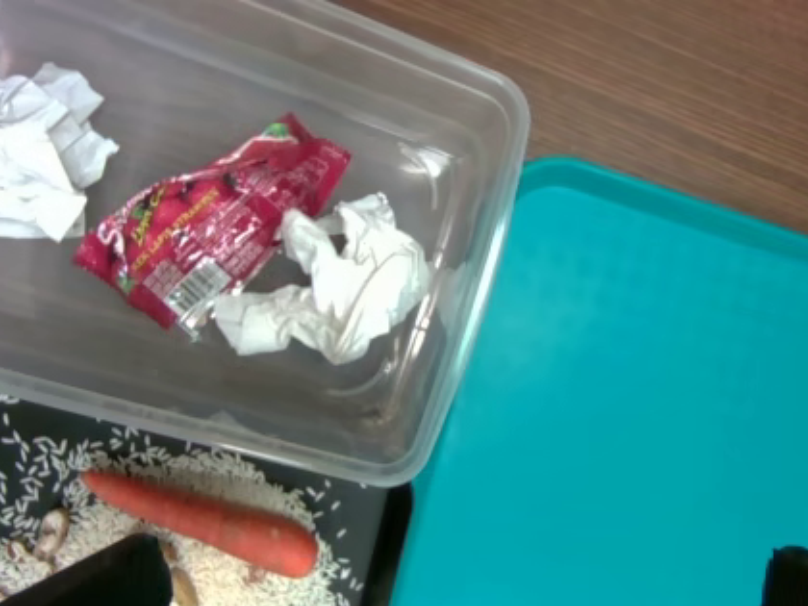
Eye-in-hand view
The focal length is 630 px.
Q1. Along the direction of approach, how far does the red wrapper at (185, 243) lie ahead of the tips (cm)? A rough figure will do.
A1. 24 cm

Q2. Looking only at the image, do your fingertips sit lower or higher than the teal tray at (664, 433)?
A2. lower

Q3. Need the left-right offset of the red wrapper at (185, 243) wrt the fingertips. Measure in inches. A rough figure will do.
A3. left: 6 in

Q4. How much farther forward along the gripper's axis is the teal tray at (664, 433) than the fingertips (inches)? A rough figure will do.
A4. 10 in

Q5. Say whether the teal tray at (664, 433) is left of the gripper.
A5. no

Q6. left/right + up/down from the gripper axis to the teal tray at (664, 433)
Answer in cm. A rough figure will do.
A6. right: 13 cm; down: 15 cm

